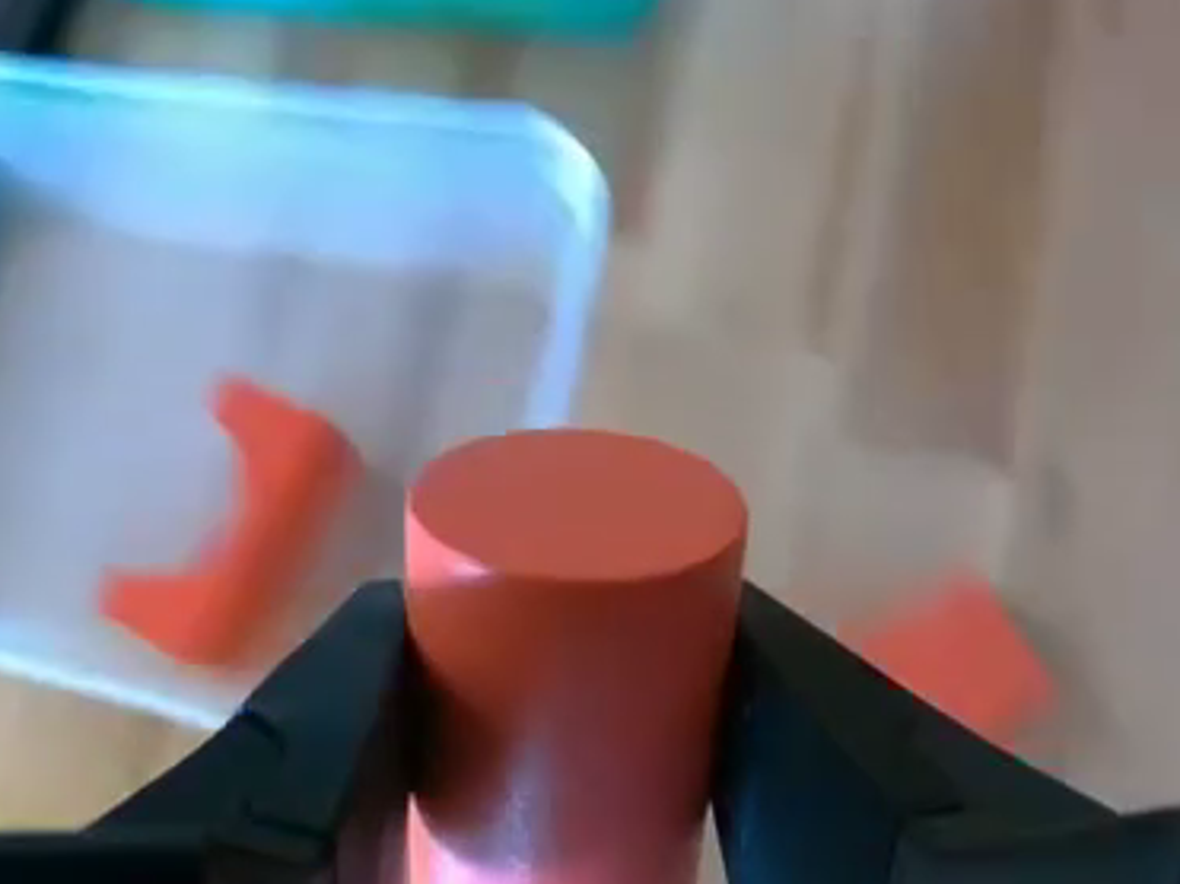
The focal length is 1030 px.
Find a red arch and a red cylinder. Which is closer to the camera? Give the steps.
Red arch: pixel (243, 529), depth ≈ 22.5 cm
Red cylinder: pixel (567, 599), depth ≈ 8.0 cm
Depths: 8.0 < 22.5
Closer to the camera: red cylinder
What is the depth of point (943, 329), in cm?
24.0
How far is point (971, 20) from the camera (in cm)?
26.0
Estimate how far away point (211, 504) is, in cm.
25.9
